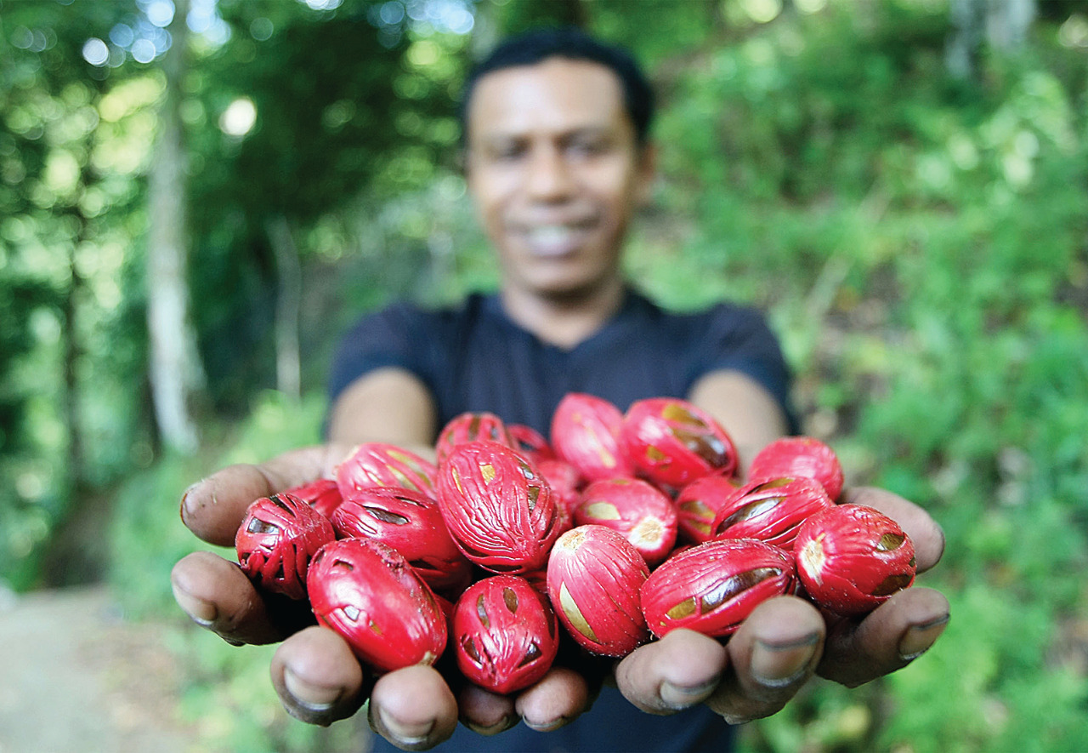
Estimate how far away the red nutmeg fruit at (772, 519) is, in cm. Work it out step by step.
Edge pixels: (711, 539), (834, 504)
Actual span: about 2.9 cm
Apparent span = sqrt((834 - 711)^2 + (539 - 504)^2) = 128 px
Focal length: about 850 px
Depth = focal length * actual span / apparent span = 850 * 2.9 / 128 = 19.3 cm
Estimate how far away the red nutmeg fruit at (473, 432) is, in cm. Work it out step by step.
Edge pixels: (436, 456), (512, 439)
Actual span: about 2.2 cm
Apparent span = sqrt((512 - 436)^2 + (456 - 439)^2) = 78 px
Depth = focal length * actual span / apparent span = 850 * 2.2 / 78 = 24.0 cm
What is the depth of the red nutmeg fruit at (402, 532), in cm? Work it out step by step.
Edge pixels: (338, 506), (470, 582)
Actual span: about 3.5 cm
Apparent span = sqrt((470 - 338)^2 + (582 - 506)^2) = 152 px
Depth = focal length * actual span / apparent span = 850 * 3.5 / 152 = 19.6 cm
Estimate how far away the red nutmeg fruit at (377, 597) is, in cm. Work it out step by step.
Edge pixels: (317, 550), (437, 658)
Actual span: about 3.2 cm
Apparent span = sqrt((437 - 317)^2 + (658 - 550)^2) = 161 px
Depth = focal length * actual span / apparent span = 850 * 3.2 / 161 = 16.9 cm
